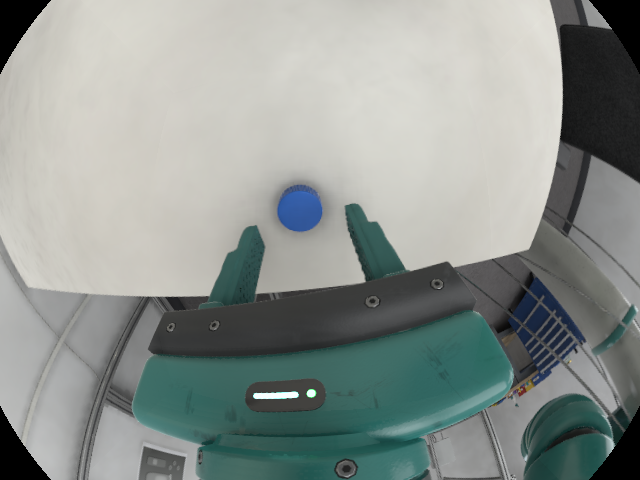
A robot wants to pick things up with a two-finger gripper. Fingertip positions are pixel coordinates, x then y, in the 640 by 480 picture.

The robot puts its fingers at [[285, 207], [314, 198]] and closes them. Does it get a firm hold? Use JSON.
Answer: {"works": false, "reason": "too_narrow"}

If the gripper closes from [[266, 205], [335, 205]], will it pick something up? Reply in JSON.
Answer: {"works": true}

